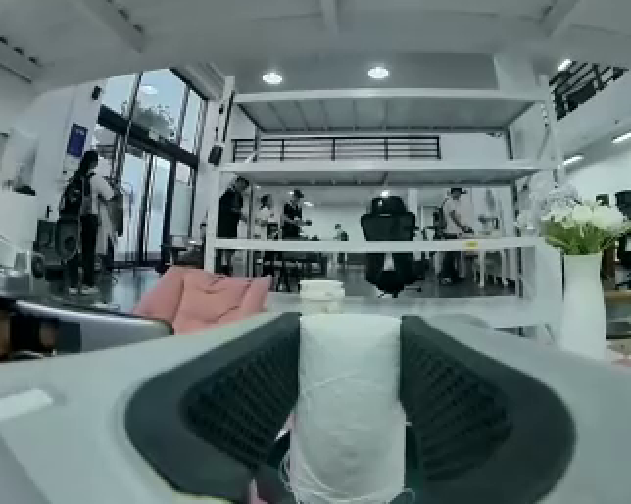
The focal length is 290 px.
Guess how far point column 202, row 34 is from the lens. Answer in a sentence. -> From the viewpoint of this photo, point column 202, row 34 is 2.173 m away.
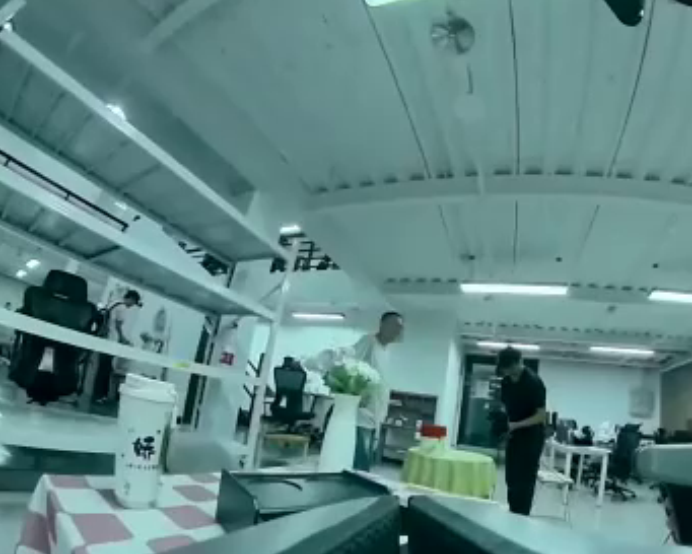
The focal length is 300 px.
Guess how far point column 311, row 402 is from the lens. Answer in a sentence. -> From the viewpoint of this photo, point column 311, row 402 is 3.881 m away.
